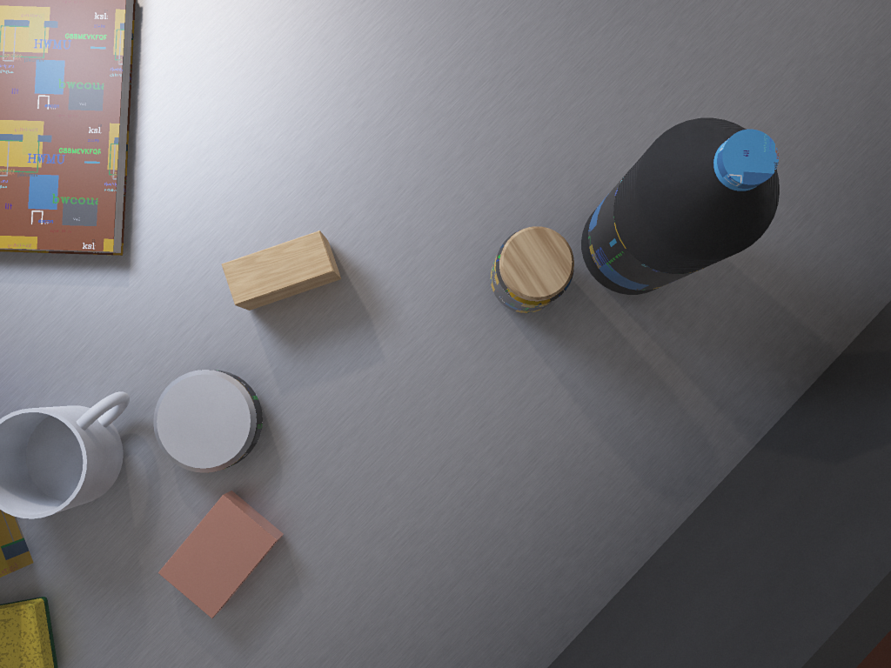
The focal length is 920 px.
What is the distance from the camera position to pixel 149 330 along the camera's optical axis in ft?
2.609

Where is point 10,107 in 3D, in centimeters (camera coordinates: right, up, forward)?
(-36.9, 19.2, 78.1)

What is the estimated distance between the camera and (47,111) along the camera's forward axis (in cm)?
78.1

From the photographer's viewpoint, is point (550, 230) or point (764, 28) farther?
point (764, 28)

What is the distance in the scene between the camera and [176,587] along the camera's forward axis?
753 millimetres

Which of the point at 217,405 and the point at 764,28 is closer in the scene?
the point at 217,405

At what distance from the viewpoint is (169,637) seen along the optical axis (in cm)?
78.2

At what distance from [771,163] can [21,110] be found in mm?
615

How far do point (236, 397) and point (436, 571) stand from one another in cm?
22.5

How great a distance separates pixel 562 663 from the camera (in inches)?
29.87

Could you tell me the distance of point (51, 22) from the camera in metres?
0.785

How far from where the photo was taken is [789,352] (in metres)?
0.795

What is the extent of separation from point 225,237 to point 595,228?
31.8 centimetres

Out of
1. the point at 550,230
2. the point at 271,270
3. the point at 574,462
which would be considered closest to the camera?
the point at 550,230

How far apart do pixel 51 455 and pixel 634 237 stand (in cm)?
52.1

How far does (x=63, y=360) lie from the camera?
79.4 cm

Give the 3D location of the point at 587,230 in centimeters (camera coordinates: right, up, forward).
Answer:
(11.8, 8.6, 76.6)
